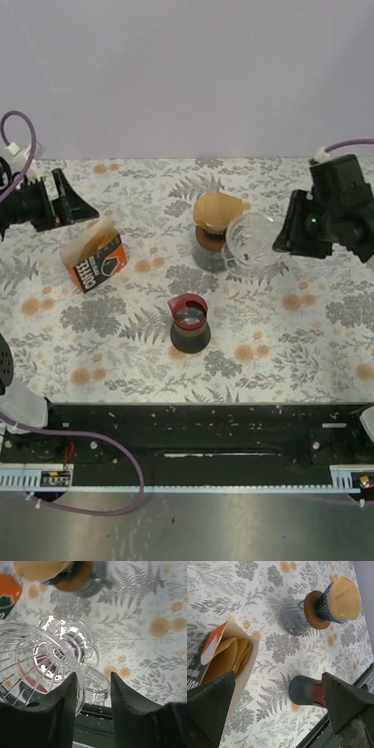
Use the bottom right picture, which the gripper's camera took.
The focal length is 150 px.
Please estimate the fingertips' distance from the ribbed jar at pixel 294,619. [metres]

0.274

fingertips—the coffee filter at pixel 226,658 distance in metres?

0.126

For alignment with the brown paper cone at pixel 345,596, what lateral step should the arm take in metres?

right 0.159

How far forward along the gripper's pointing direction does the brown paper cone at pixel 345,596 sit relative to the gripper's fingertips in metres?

0.264

